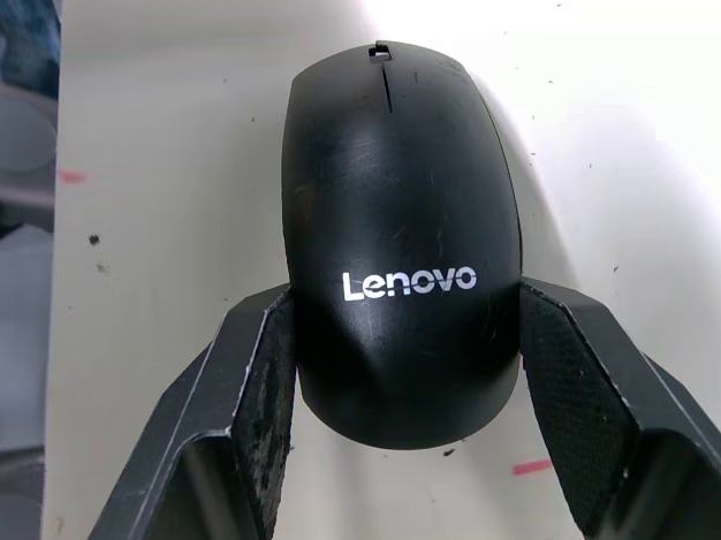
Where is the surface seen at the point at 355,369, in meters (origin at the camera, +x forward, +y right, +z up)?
(0.085, -0.001, -0.019)

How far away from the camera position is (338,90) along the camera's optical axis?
0.111m

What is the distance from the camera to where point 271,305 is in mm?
79

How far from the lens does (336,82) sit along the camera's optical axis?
0.113 metres

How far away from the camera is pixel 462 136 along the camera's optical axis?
0.340ft

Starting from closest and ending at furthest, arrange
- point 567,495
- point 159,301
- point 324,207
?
point 567,495, point 324,207, point 159,301

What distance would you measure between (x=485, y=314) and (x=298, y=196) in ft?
0.154

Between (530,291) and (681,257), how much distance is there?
0.293 feet

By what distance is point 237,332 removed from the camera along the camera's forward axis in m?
0.070

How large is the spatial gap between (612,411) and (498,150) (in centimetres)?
7.2

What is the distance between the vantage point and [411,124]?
0.100 m

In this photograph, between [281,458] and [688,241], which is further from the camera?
[688,241]

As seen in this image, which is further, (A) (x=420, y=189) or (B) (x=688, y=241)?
(B) (x=688, y=241)

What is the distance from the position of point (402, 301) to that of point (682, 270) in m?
0.110

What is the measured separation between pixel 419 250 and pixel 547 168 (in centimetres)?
8.7

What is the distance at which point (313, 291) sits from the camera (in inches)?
3.54

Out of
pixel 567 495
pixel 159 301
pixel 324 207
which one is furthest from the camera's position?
pixel 159 301

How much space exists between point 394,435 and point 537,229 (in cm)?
8.8

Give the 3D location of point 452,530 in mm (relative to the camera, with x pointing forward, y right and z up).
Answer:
(116, 24, -67)

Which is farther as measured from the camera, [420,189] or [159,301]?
[159,301]

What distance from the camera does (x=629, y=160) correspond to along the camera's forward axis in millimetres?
153

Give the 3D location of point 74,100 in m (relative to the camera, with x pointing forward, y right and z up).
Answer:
(0.154, -0.099, 0.058)

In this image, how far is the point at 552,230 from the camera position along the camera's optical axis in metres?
0.144
